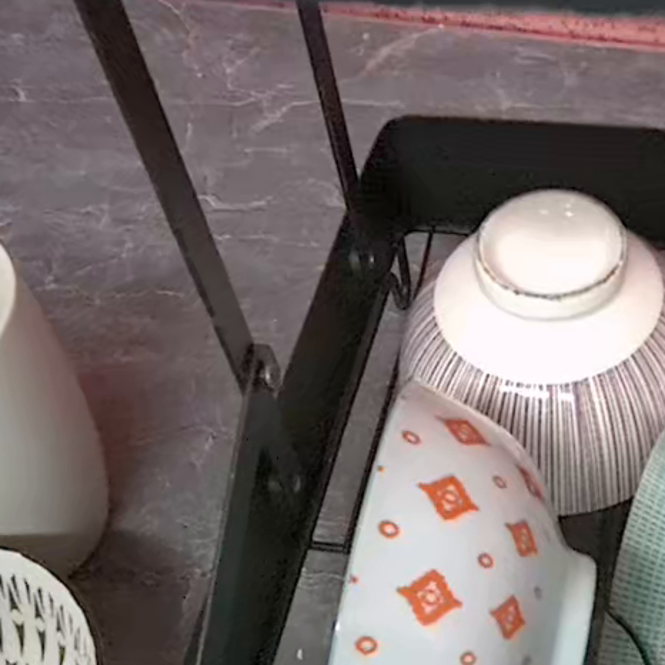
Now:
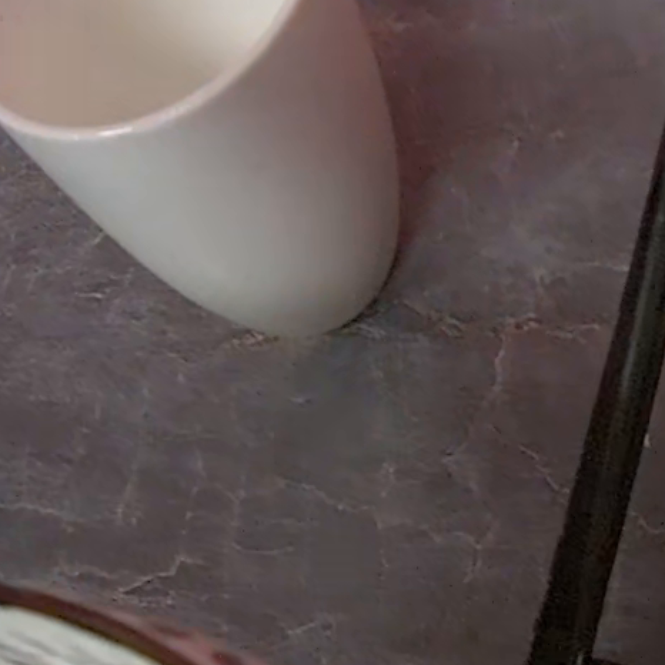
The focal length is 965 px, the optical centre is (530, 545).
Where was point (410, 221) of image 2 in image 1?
[121, 500]
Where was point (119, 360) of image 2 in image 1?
out of view
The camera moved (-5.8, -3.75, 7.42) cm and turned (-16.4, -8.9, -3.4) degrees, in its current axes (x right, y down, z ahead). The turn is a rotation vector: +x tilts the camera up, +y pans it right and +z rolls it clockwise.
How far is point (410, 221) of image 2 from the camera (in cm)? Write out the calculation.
Same point in image 1: (121, 500)
Lens distortion: small, but non-square pixels can throw off triangulation
Depth ≈ 29.3 cm
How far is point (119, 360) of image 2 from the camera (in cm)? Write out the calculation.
Same point in image 1: out of view, so can't triangulate
Depth ≈ 29.6 cm
